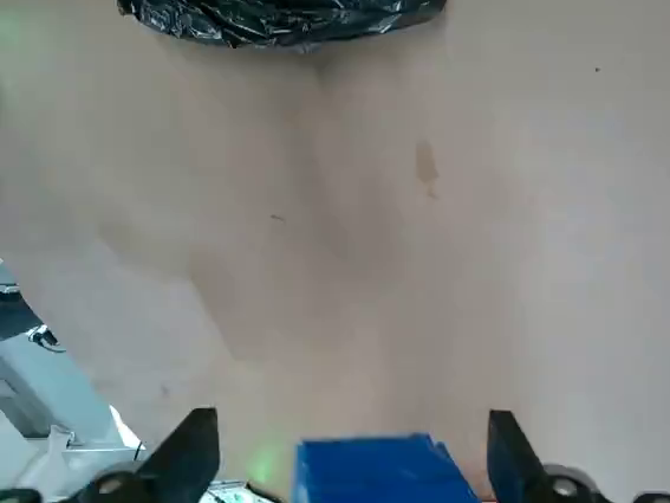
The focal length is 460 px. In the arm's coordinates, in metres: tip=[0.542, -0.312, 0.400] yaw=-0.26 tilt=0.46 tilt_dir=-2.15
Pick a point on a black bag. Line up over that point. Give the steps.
Black bag: at (264, 12)
Where the gripper would land: (355, 416)
Offset right in the picture: about -0.169 m
Offset up in the picture: about 0.103 m
Picture right, in the arm's axes = (cos(yaw), sin(yaw)) = (cos(-0.26), sin(-0.26)) = (0.966, -0.257)
Picture up, in the arm's axes = (-sin(yaw), cos(yaw)) = (0.257, 0.966)
Move = offset right * picture right + offset up * picture up = -0.169 * (0.966, -0.257) + 0.103 * (0.257, 0.966) = (-0.137, 0.143) m
Target = tip + move = (0.542, -0.312) + (-0.137, 0.143) = (0.405, -0.169) m
Distance to move = sqrt((-0.137)^2 + 0.143^2) = 0.198 m
Lined up before moving (within 0.02 m)? 0.198 >= 0.02, so no
